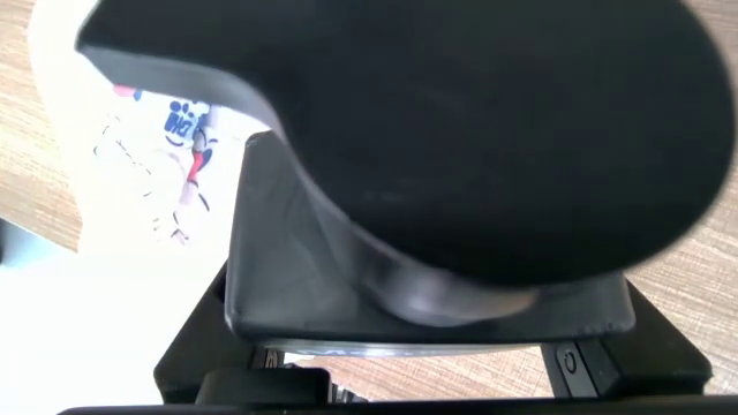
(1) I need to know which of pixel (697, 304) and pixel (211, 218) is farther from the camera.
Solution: Pixel (211, 218).
